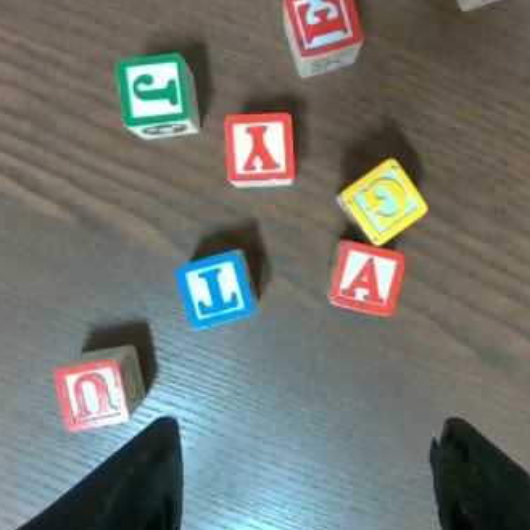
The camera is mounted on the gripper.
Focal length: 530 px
**Question:** Which should a helper touch first if told to work through the objects from right to left in this photo, the blue-faced cube @ (x=216, y=289) or the yellow cube @ (x=382, y=203)?
**Answer:** the yellow cube

**Question:** If each object's y is its pixel distance from the top edge of the image, which is nearer zero, the blue-faced cube @ (x=216, y=289) or the red-lettered cube @ (x=260, y=134)?
**Answer:** the red-lettered cube

**Question:** Would moving the yellow cube @ (x=382, y=203) a bit to the right, as the camera sees it, bring it sideways closer to the blue-faced cube @ (x=216, y=289)?
**Answer:** no

